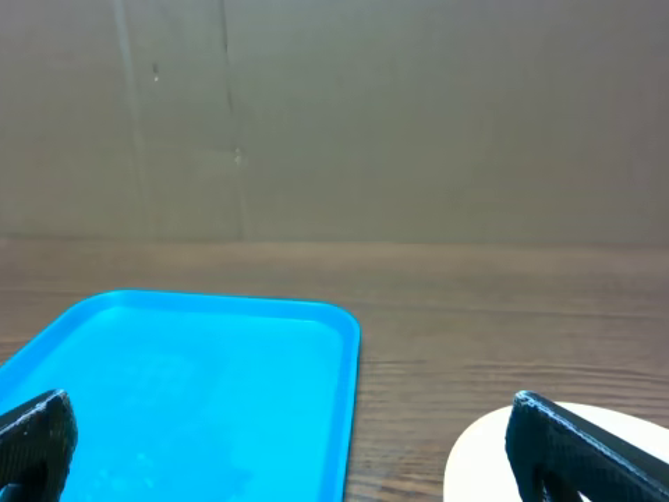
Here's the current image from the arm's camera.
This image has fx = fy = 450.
how far away is the spot at pixel x=223, y=197 from the camera in this shot
Answer in m. No need to be exact. Digits only.
0.63
between the spot at pixel x=148, y=91 and the spot at pixel x=258, y=331 which is further from camera
spot at pixel x=148, y=91
Report the depth value at the spot at pixel x=269, y=162. Answer in m. No need to be exact. Digits only.
0.60
Estimate how far from the lens the spot at pixel x=205, y=391 is. Answer in m. No need to be exact. Digits only.
0.36
What's the camera depth reading for the spot at pixel x=361, y=214? Answer in m. No need to be exact. Digits only.
0.62
Are the camera and the spot at pixel x=339, y=377 separated by more than 0.9 m?
No
